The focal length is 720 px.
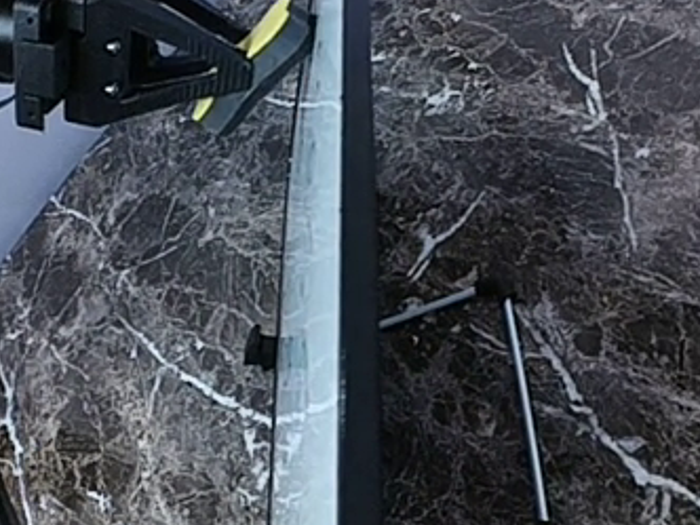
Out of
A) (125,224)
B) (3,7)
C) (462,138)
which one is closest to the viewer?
(3,7)

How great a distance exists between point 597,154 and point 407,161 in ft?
0.435

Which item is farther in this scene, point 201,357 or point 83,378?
point 83,378

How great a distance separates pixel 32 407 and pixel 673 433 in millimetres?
508

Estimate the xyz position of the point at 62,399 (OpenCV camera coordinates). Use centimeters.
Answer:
(-23.8, 11.4, 55.9)

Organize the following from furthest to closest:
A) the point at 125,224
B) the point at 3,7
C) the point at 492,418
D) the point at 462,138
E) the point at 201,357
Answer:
the point at 125,224
the point at 201,357
the point at 462,138
the point at 492,418
the point at 3,7

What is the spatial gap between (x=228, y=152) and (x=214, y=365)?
0.202 metres

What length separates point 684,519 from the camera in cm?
28.1

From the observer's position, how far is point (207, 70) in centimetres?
31.9

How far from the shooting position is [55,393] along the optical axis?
0.569 metres

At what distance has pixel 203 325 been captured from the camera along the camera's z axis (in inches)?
20.10

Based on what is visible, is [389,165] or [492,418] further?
[389,165]

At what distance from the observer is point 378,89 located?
538mm

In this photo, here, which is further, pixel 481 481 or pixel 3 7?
pixel 481 481

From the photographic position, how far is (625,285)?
1.157ft

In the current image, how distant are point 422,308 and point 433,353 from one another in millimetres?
29

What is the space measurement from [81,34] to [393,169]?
244mm

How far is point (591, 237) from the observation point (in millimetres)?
377

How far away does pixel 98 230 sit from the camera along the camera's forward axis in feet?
2.163

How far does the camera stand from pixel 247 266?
51.5 centimetres

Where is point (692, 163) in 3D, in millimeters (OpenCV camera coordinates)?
(188, -53, 363)

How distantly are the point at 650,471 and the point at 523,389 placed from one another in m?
0.079

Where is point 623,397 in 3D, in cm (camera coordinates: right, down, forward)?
(13.0, 6.5, 32.6)
